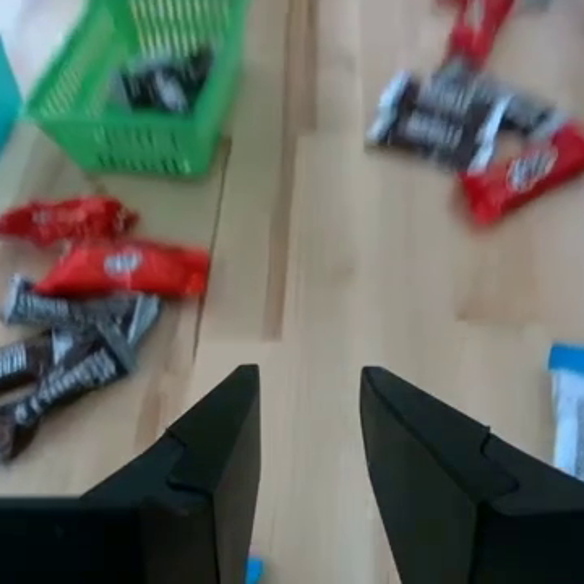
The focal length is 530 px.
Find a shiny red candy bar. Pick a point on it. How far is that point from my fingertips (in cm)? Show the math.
Where the fingertips would meet: at (313, 388), depth ≈ 11.0 cm
Shiny red candy bar: at (557, 159), depth ≈ 30.0 cm
Forward = object depth - fingertip depth = 30.0 - 11.0 = 19.0 cm
Right of the fingertips ≈ 15.8 cm
Down from the fingertips ≈ -9.8 cm
Distance = sqrt(forward^2 + right^2 + down^2) = sqrt(19.0^2 + 15.8^2 + (-9.8)^2) = 26.6 cm
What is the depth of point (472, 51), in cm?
36.6
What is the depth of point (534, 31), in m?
0.387
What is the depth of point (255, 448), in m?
0.088
